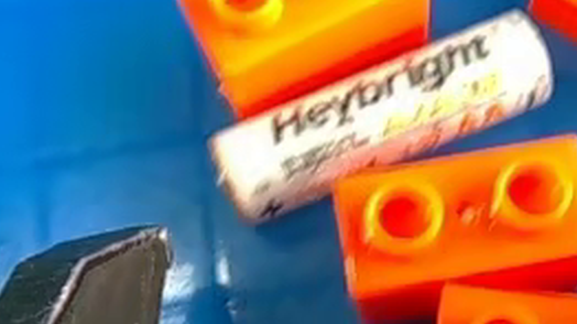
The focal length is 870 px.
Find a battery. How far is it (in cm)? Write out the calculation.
Position in the image: (463, 84)
Edge pixels: (222, 185), (545, 48)
Size in pixels = √((545 − 222)² + (185 − 48)²) = 351 px
Physical size ≈ 4.9 cm
Distance from the camera = focal length × physical size / size in pixels = 870 × 4.9 / 351 = 12.1 cm
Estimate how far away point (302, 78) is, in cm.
12.6
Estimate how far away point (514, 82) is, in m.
0.122
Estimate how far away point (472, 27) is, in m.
0.138
